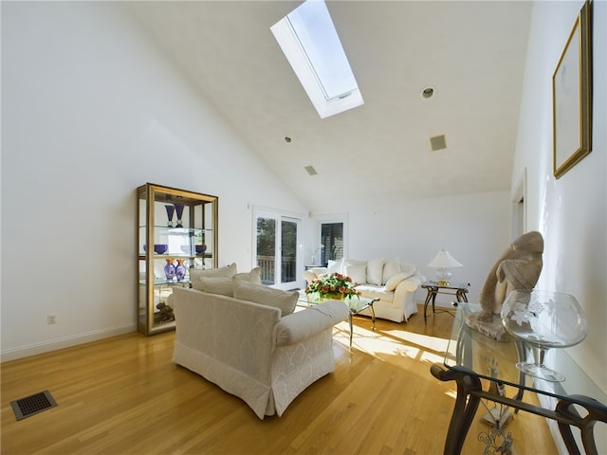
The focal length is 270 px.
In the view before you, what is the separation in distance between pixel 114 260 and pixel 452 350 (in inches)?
148

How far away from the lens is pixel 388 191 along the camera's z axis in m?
5.44

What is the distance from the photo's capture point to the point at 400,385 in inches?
89.8

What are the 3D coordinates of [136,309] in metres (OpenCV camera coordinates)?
(-2.23, 1.09, 3.61)

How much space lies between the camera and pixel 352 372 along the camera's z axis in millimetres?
2512

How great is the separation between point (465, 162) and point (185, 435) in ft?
15.5

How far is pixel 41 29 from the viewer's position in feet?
9.37

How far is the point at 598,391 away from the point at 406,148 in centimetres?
381

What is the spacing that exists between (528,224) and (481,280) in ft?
8.48

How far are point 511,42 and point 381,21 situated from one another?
127cm

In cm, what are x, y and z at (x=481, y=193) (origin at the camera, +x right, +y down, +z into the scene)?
(317, -60, 483)

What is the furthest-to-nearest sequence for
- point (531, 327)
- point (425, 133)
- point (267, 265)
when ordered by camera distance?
point (267, 265) > point (425, 133) > point (531, 327)

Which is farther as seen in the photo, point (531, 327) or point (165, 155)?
point (165, 155)

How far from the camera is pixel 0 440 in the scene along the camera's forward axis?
5.41 feet

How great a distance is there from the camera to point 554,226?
66.3 inches

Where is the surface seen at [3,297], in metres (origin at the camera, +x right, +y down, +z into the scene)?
(-2.95, 0.69, 2.67)

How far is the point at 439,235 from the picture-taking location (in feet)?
17.1

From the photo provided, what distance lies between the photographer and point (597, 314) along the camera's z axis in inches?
42.7

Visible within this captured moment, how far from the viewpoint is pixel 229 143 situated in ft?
15.9

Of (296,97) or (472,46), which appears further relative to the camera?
(296,97)

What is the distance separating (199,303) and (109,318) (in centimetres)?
182

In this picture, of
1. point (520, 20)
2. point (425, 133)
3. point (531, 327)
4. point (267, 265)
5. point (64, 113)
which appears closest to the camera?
point (531, 327)

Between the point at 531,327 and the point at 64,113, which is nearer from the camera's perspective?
the point at 531,327
